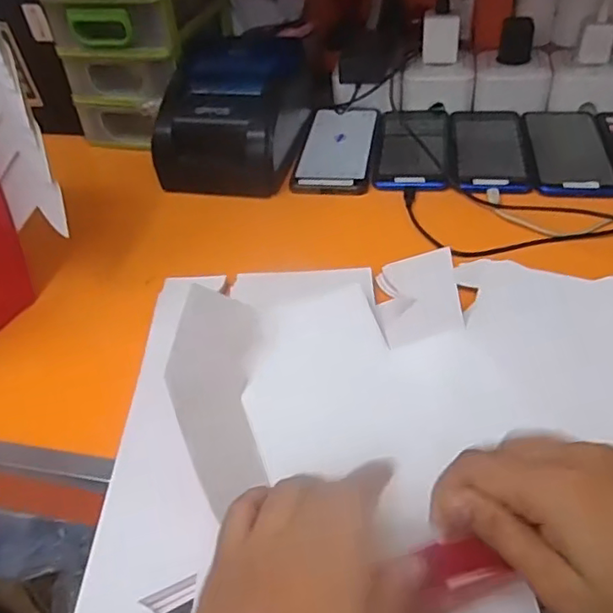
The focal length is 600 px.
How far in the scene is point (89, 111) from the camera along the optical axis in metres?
0.693

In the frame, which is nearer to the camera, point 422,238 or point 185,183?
point 422,238

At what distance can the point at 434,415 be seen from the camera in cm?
42.7

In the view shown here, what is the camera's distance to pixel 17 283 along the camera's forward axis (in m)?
0.483

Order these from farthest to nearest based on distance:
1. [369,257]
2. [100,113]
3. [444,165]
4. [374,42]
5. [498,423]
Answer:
[374,42], [100,113], [444,165], [369,257], [498,423]

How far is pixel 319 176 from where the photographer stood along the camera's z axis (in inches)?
23.99

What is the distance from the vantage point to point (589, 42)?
64.4 cm

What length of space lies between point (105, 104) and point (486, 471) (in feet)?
1.995

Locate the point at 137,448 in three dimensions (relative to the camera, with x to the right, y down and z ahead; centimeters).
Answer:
(-10.6, 8.9, 37.7)

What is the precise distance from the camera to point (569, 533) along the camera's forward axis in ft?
0.716

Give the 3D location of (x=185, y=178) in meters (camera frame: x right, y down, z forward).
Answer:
(-0.123, -0.130, 0.609)

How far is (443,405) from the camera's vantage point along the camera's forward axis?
0.428 metres

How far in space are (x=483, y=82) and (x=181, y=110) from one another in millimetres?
342

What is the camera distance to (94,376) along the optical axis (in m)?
0.472

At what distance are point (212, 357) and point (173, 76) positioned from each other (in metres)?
0.376

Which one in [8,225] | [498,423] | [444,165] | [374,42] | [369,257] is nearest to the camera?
[498,423]

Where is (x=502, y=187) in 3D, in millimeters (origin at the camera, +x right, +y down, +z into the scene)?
(188, -114, 575)

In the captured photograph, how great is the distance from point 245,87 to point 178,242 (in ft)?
0.580

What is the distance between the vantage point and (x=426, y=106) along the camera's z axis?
2.317 ft

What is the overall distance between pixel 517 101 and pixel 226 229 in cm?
37.0

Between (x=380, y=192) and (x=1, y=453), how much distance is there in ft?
1.290

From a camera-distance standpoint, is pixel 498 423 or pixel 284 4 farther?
pixel 284 4

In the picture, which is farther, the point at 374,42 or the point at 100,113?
the point at 374,42
